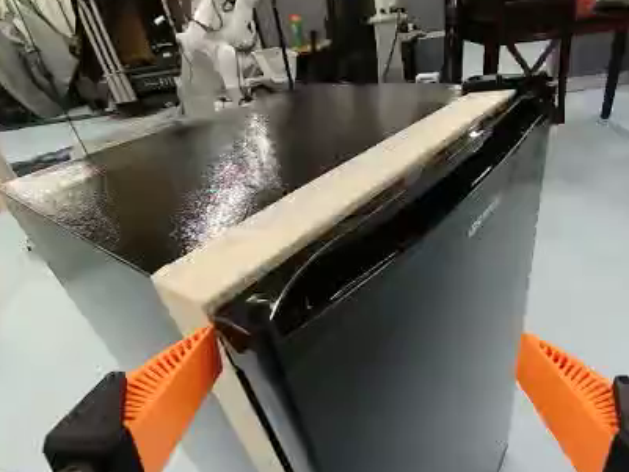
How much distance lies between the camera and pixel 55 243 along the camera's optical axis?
1.135 feet

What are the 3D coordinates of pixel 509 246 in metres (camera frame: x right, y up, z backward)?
(0.227, -0.012, -0.409)

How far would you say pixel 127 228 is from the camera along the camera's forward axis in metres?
0.271

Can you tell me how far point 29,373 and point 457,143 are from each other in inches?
65.14

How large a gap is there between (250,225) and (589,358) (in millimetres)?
1126

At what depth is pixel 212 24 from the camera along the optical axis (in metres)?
2.248

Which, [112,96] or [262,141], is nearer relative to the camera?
[262,141]

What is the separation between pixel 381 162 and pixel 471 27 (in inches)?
84.69

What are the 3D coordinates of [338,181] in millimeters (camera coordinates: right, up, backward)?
(18, 39, -271)

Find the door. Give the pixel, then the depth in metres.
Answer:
[421, 336], 0.274 metres

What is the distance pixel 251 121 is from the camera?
490 mm

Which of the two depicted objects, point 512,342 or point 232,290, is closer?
point 232,290

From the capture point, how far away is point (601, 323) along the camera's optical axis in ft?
3.367

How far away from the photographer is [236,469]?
14.51 inches

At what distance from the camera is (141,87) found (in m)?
5.614

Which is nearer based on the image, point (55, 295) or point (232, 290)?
point (232, 290)

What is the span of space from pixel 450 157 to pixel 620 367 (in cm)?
103.0

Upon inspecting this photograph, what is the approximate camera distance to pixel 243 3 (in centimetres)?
225.4
